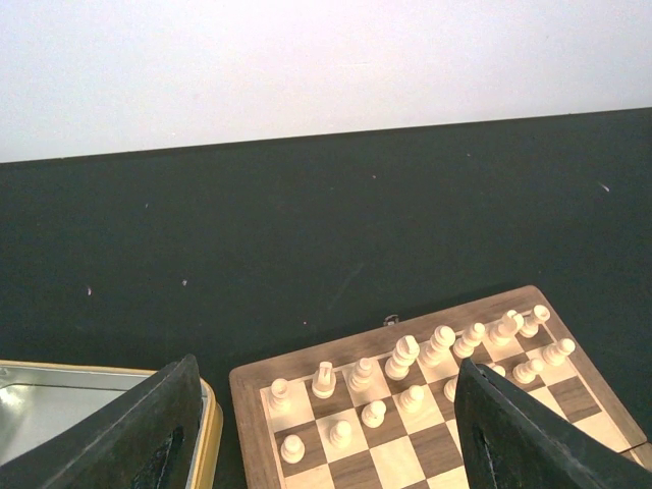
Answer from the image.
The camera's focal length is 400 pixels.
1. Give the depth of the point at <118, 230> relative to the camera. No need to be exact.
Approximately 41cm.
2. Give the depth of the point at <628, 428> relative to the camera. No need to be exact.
Approximately 30cm.
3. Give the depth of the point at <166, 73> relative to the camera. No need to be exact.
Approximately 44cm.
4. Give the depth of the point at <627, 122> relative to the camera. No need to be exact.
Approximately 60cm.
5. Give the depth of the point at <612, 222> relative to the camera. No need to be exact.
Approximately 47cm.
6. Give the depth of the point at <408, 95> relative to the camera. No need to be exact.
Approximately 54cm.
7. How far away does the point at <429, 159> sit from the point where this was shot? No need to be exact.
Roughly 51cm from the viewpoint.
